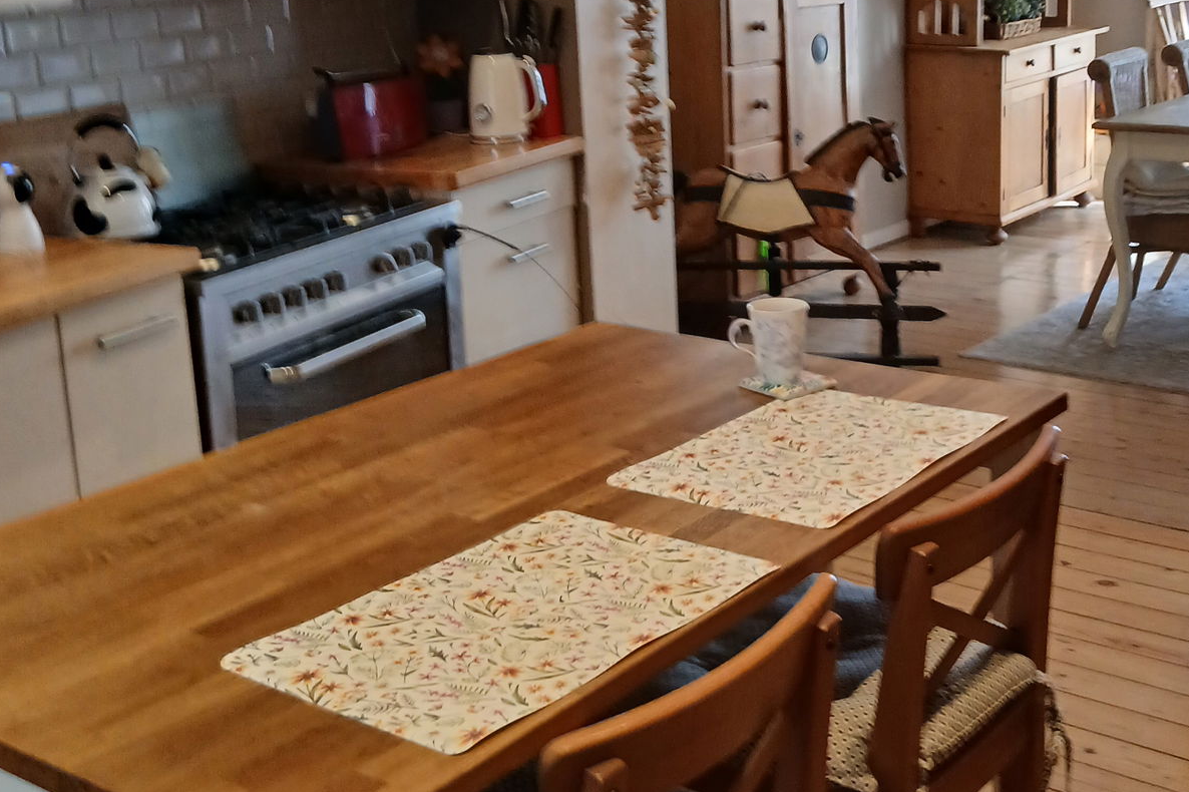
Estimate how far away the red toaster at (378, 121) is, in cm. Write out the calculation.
Edges: (313, 115), (426, 115)
Actual size ~ 31.3 cm
Size in pixels = 426 - 313 = 113 px
Focal length ~ 1610 px
Depth = focal length * actual size / size in pixels = 1610 * 31.3 / 113 = 446.0 cm
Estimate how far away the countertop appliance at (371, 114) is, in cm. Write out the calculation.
Edges: (314, 116), (427, 116)
Actual size ~ 31.3 cm
Size in pixels = 427 - 314 = 113 px
Depth = focal length * actual size / size in pixels = 1610 * 31.3 / 113 = 446.0 cm
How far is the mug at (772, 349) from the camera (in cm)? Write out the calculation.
Edges: (767, 296), (767, 392)
Actual size ~ 13.0 cm
Size in pixels = 392 - 296 = 96 px
Depth = focal length * actual size / size in pixels = 1610 * 13.0 / 96 = 218.0 cm
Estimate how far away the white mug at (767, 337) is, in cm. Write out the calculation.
Edges: (767, 295), (767, 391)
Actual size ~ 12.9 cm
Size in pixels = 391 - 295 = 96 px
Depth = focal length * actual size / size in pixels = 1610 * 12.9 / 96 = 216.3 cm
